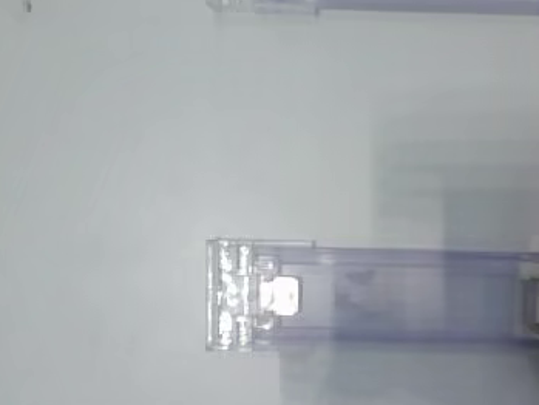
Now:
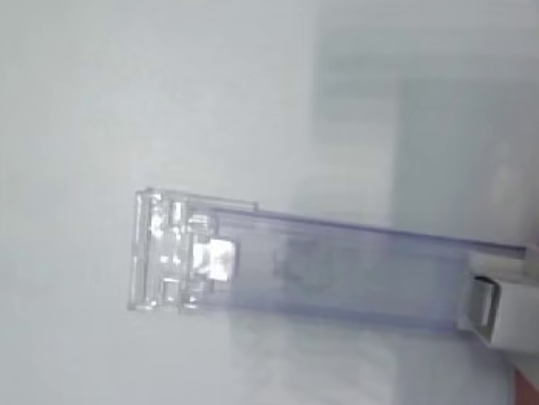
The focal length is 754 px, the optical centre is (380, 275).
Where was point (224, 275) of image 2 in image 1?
[290, 310]
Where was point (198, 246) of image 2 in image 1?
[264, 285]
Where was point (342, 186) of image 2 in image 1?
[390, 215]
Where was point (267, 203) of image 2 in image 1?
[324, 240]
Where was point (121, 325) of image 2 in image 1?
[200, 367]
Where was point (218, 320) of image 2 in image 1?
[289, 356]
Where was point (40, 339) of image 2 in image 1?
[129, 388]
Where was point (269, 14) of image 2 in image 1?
[310, 71]
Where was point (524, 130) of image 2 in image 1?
out of view
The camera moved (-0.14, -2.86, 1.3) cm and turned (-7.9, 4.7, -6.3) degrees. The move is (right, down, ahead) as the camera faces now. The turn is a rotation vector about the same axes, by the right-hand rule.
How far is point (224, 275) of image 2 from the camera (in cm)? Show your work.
Match in image 1: (290, 310)
Lens distortion: small
With the camera's turn undone = (290, 310) rotated by (7.9, -4.7, 6.3) degrees = (228, 192)
Disparity in y = 192 - 275 = -83 px
Pixels from centre = 192 - 275 = -83 px
Depth = (focal length * move down - pixels from centre * move ahead) / disparity = (754 * (-2.86) - (-83) * 1.3) / (-83) = (-2156.44 - (-107.9)) / (-83) = -2048.54 / (-83) = 24.7 cm
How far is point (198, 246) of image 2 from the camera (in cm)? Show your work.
Match in image 1: (264, 285)
Lens distortion: small
With the camera's turn undone = (264, 285) rotated by (7.9, -4.7, 6.3) degrees = (204, 163)
Disparity in y = 163 - 246 = -83 px
Pixels from centre = 163 - 275 = -112 px
Depth = (focal length * move down - pixels from centre * move ahead) / disparity = (754 * (-2.86) - (-112) * 1.3) / (-83) = (-2156.44 - (-145.6)) / (-83) = -2010.84 / (-83) = 24.2 cm
